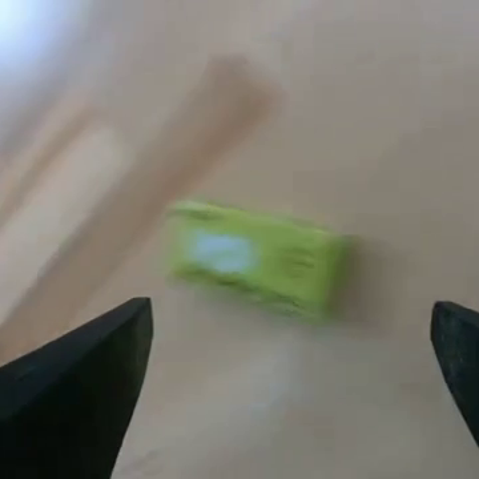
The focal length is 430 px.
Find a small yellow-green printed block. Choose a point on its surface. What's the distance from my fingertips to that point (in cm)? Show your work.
Where the fingertips would meet: pixel (294, 319), depth ≈ 11.0 cm
Small yellow-green printed block: pixel (266, 254), depth ≈ 14.3 cm
Ahead = object depth - fingertip depth = 14.3 - 11.0 = 3.3 cm
Right of the fingertips ≈ -0.6 cm
Down from the fingertips ≈ -1.5 cm
Distance = sqrt(ahead^2 + right^2 + down^2) = sqrt(3.3^2 + (-0.6)^2 + (-1.5)^2) = 3.7 cm
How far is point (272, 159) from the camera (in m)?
0.146
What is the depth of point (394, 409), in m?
0.140
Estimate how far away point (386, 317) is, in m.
0.138
